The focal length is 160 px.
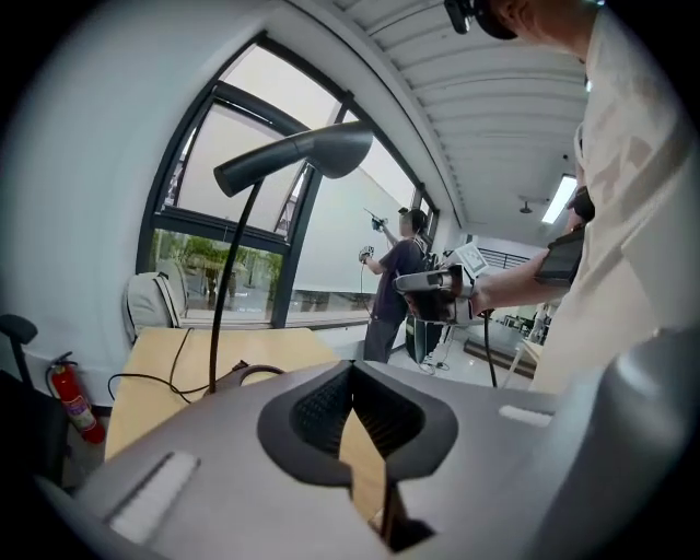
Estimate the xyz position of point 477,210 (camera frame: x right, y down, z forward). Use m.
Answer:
(2.640, -1.426, 2.767)

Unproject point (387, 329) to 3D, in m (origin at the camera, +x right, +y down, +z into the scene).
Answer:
(0.321, 0.430, 1.346)

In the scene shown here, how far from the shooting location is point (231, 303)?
1041 millimetres

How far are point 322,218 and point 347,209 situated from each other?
0.299 meters

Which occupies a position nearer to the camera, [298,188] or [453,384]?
[453,384]

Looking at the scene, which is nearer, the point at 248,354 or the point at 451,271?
the point at 451,271

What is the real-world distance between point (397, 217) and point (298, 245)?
1.504 meters

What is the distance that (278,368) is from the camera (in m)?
0.404

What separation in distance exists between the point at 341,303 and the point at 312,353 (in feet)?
4.042

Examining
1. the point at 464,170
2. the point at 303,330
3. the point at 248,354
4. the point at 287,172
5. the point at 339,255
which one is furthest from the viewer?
the point at 464,170

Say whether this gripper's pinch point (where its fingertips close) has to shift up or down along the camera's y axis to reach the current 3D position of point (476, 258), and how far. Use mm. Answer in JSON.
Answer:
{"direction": "up", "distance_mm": 95}

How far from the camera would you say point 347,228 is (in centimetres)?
153.0

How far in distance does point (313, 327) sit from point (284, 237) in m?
0.830

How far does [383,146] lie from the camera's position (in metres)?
1.551

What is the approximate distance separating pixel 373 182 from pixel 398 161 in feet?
1.954

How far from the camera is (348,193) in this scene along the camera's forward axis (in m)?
1.421

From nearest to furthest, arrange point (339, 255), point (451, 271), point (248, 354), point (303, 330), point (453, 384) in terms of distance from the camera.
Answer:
point (453, 384) < point (451, 271) < point (248, 354) < point (303, 330) < point (339, 255)

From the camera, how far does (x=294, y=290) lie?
132.2cm

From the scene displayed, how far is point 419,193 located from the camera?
2.241 meters

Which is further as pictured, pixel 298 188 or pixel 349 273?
pixel 349 273

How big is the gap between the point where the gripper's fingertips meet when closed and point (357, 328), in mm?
1784

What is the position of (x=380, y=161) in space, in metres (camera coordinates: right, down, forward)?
(0.338, -1.324, 1.601)

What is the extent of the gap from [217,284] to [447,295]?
1333 millimetres

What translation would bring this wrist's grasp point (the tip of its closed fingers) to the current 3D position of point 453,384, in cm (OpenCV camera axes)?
(4.5, 0.0, -4.3)

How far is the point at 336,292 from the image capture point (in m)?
1.656

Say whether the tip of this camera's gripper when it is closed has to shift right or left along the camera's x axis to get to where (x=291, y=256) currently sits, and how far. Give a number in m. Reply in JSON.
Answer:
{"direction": "left", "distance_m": 0.420}

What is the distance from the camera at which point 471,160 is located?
1647mm
